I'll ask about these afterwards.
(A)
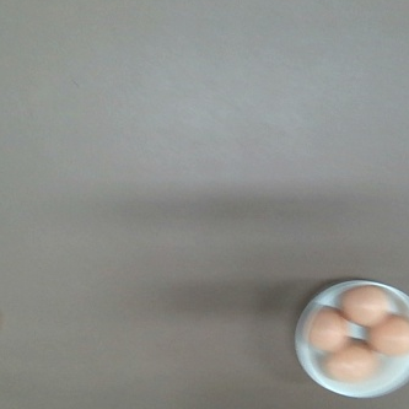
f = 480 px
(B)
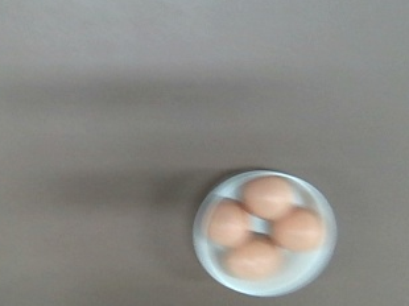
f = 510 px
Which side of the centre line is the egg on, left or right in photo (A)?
Right.
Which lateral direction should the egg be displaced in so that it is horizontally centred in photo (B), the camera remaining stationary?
Left.
